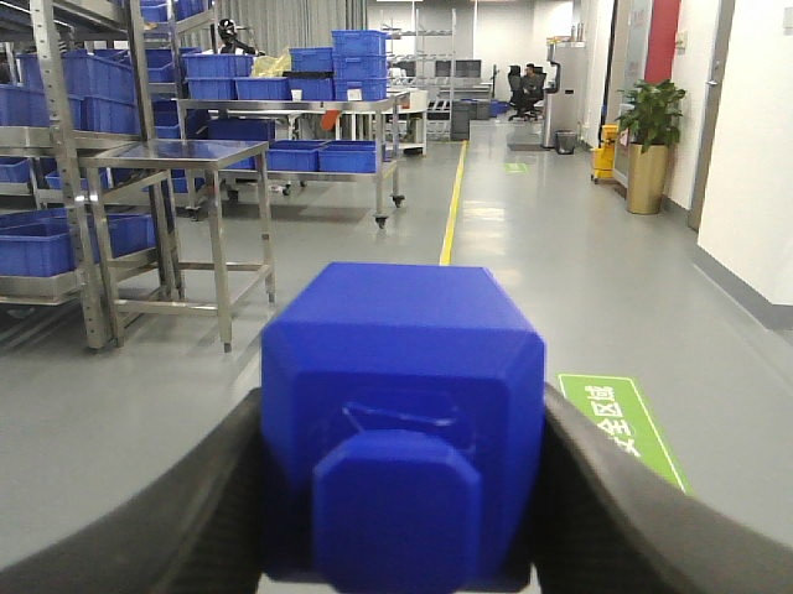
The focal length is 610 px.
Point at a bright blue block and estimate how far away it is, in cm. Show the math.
Location: (425, 349)
Endpoints: (262, 418), (542, 428)
Size in the image = √((542 − 262)² + (428 − 418)²) = 280 px
Physical size ≈ 4.5 cm
Distance = focal length × physical size ÷ size in the image = 610 × 4.5 ÷ 280 = 9.8 cm
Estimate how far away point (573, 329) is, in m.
2.685
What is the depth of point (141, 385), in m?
2.201
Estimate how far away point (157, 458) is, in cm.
178.9
